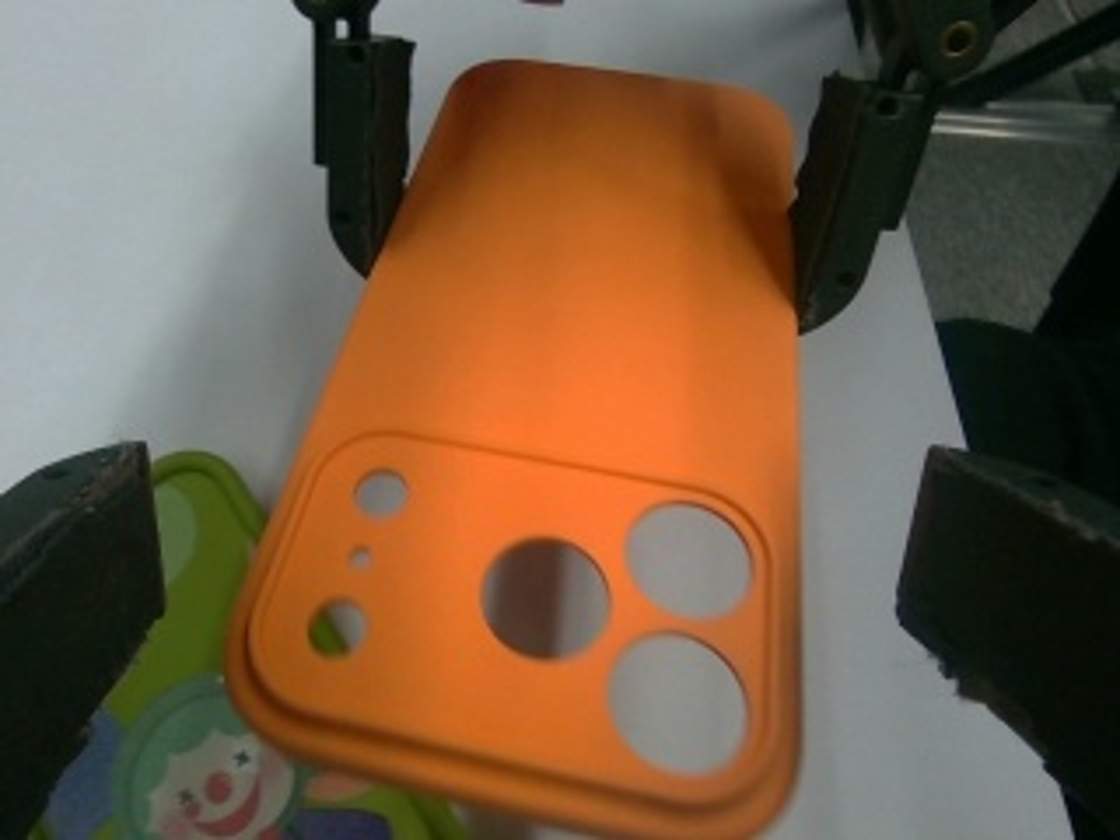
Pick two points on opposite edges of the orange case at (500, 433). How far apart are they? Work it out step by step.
Actual span ~ 7.5 cm
Edge pixels: (319, 403), (796, 482)
Span in pixels = sqrt((796 - 319)**2 + (482 - 403)**2) = 483 px
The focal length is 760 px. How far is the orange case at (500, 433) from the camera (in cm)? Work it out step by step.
Depth = focal length * actual span / span in pixels = 760 * 7.5 / 483 = 11.8 cm
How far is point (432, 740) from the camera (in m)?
0.09
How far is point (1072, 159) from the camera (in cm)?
112.3
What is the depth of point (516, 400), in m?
0.12
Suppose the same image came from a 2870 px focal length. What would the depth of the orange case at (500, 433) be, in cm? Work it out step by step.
Depth = focal length * actual span / span in pixels = 2870 * 7.5 / 483 = 44.6 cm
